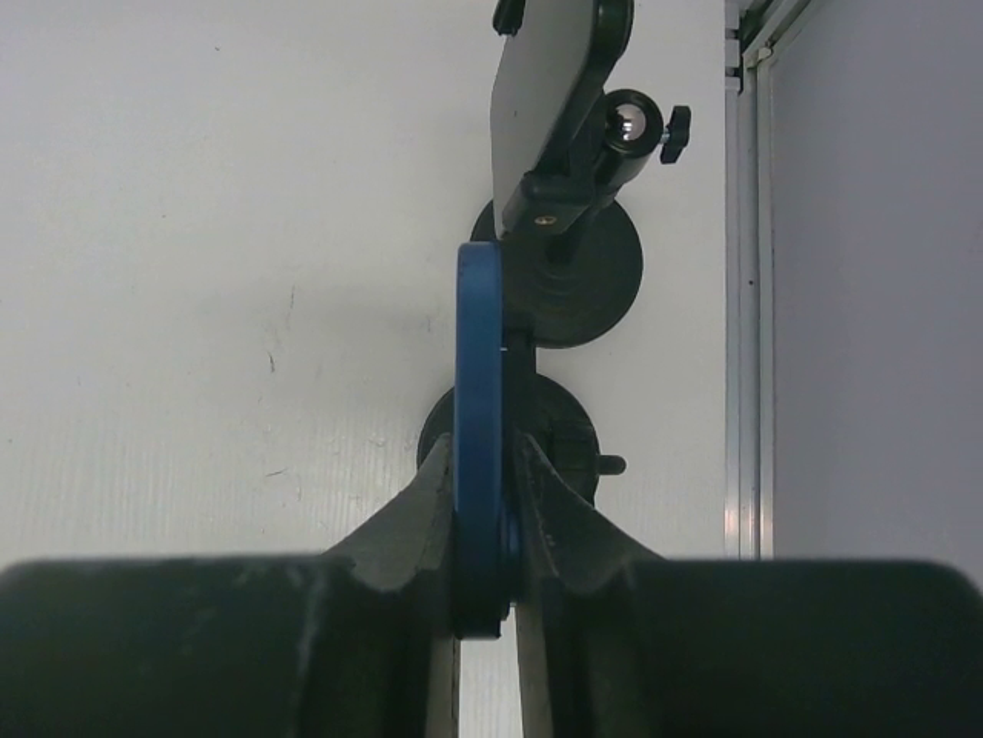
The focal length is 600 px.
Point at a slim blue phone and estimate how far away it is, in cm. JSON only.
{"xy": [478, 329], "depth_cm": 10.7}
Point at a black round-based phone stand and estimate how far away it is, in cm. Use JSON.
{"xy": [575, 285], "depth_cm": 37.9}
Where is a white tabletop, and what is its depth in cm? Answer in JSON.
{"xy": [185, 229], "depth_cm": 38.2}
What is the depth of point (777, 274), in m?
0.429
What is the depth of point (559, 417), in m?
0.364
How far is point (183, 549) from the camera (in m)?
0.363
